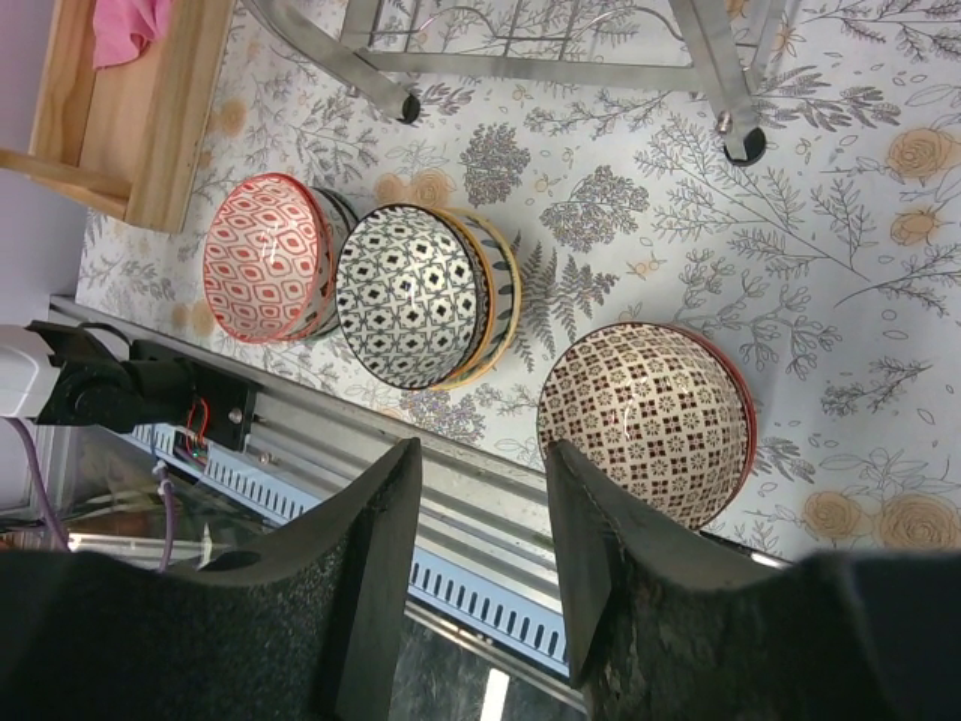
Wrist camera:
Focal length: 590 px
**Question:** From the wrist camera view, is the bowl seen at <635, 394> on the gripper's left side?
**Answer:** No

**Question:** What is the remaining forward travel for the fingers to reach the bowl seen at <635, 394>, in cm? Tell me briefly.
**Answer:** Still 10.1 cm.

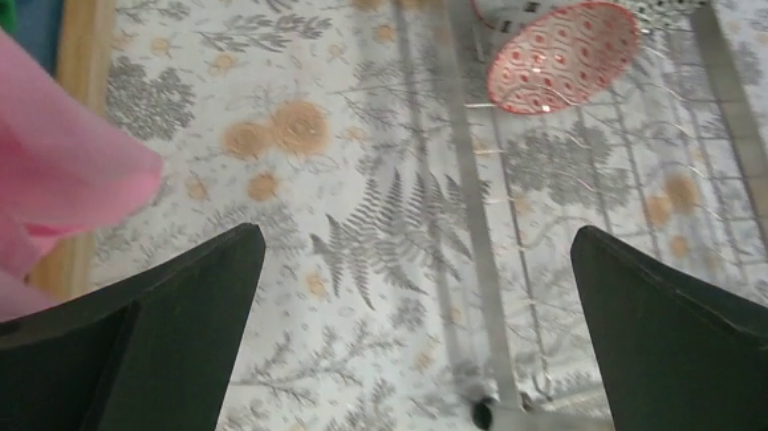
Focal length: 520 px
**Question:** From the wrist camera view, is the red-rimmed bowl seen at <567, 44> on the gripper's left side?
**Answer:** No

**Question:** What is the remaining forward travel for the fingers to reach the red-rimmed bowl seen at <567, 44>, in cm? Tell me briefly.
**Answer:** Still 26.7 cm.

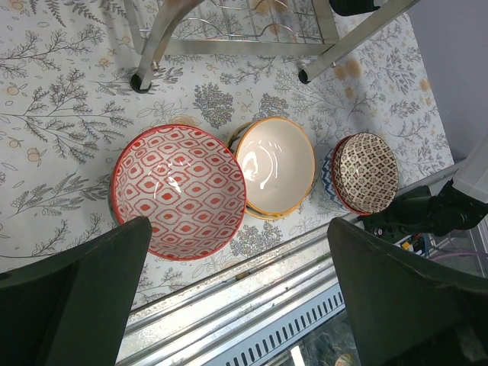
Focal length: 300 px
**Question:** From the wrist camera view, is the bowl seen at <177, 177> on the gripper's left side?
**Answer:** Yes

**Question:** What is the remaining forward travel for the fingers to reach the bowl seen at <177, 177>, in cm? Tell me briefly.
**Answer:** Still 11.9 cm.

